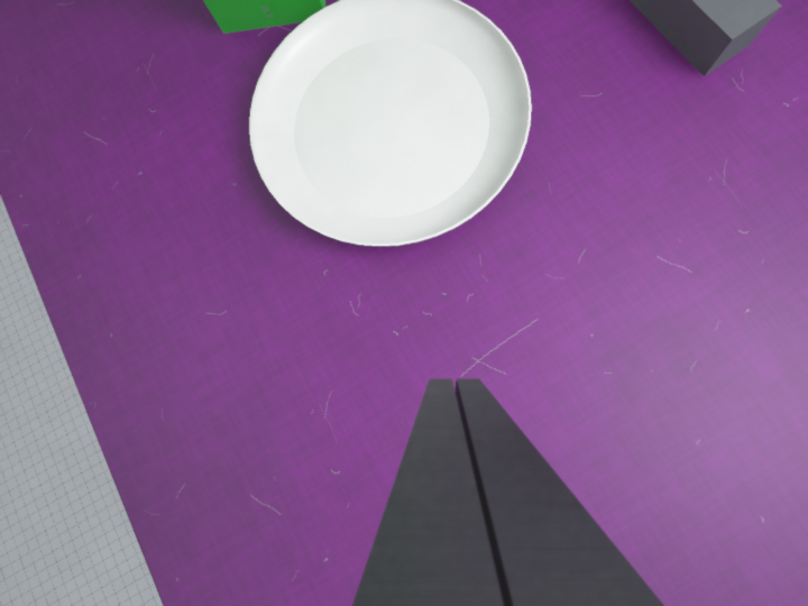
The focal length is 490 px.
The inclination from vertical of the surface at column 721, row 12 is 90°.
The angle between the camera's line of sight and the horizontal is 77°.
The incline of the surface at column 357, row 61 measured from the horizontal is 0°.
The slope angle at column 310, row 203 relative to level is 25°.
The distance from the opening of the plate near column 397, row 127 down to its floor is 1.3 cm.
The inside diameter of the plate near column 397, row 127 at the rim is 13.8 cm.
